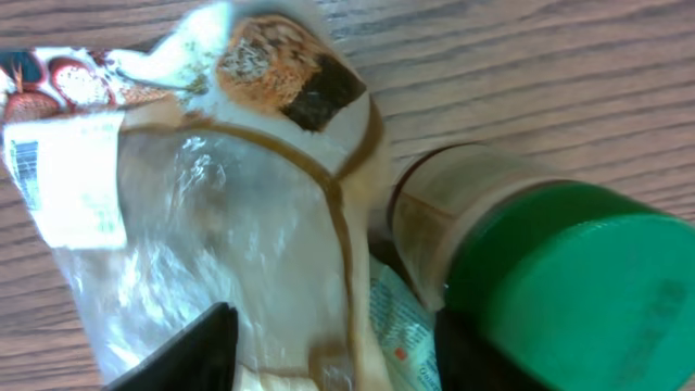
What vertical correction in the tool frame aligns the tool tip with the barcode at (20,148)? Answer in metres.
0.036 up

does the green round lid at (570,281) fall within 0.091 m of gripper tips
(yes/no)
yes

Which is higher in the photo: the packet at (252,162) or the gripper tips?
the packet at (252,162)

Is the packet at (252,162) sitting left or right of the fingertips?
left

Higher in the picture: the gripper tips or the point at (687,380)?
the gripper tips

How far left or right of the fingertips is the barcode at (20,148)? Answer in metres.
0.109 left

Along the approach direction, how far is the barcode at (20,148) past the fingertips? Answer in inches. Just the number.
1.6

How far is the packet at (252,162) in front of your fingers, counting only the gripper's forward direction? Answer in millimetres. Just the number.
41

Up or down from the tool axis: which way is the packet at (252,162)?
up

